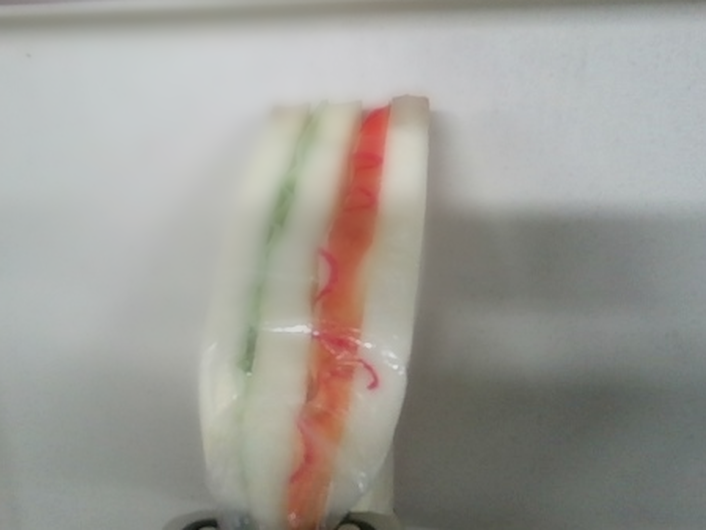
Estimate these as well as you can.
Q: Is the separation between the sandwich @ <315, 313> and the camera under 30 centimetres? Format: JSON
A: {"estimate": true}
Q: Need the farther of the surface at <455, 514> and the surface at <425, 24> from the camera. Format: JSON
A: {"estimate": "surface at <455, 514>"}
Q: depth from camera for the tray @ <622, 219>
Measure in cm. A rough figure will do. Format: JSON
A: {"estimate_cm": 19}
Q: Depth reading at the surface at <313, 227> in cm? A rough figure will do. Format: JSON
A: {"estimate_cm": 16}
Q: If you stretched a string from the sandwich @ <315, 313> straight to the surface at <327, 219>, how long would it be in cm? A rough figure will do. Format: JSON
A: {"estimate_cm": 3}
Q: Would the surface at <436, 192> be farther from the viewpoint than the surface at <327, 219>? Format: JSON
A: {"estimate": true}
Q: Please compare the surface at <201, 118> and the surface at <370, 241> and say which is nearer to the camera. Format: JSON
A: {"estimate": "surface at <370, 241>"}
